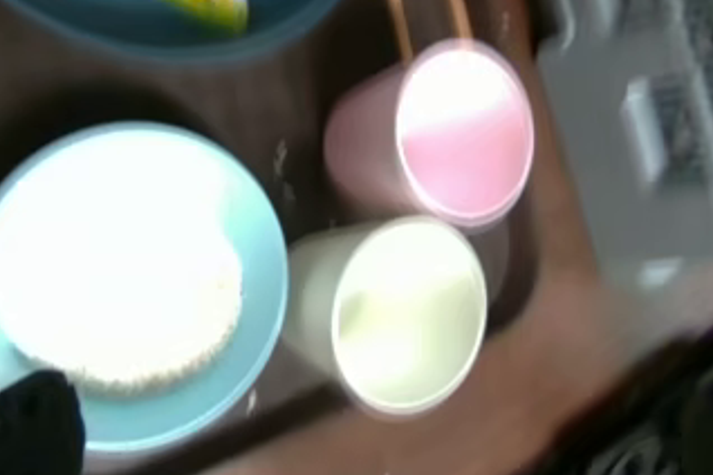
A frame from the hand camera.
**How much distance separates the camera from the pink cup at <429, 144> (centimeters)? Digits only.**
36.5

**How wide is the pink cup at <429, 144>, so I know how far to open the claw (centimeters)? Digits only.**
9.4

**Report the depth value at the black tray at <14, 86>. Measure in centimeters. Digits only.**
29.4

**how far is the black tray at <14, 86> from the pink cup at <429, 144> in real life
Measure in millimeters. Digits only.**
188

